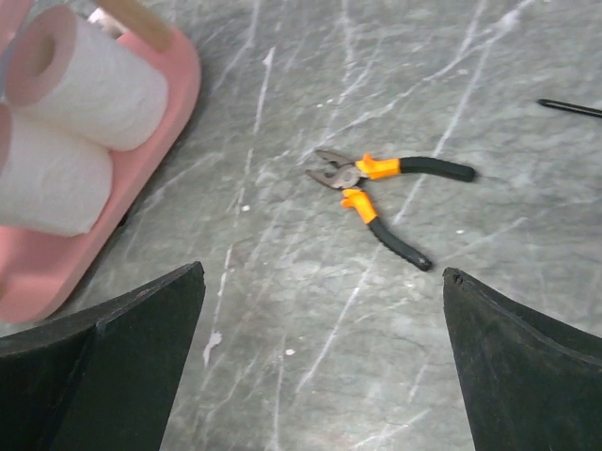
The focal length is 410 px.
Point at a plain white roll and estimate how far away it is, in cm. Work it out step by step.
Position in the image: (83, 85)
Edges: (61, 126), (113, 40)
Apparent size = sqrt((113 - 61)^2 + (126 - 40)^2) = 100 px
True size ≈ 9.2 cm
Distance = focal length * true size / apparent size = 410 * 9.2 / 100 = 37.7 cm
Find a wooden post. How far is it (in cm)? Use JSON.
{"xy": [147, 28], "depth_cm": 41.2}
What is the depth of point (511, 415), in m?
0.09
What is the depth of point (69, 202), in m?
0.40
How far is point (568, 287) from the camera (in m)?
0.28
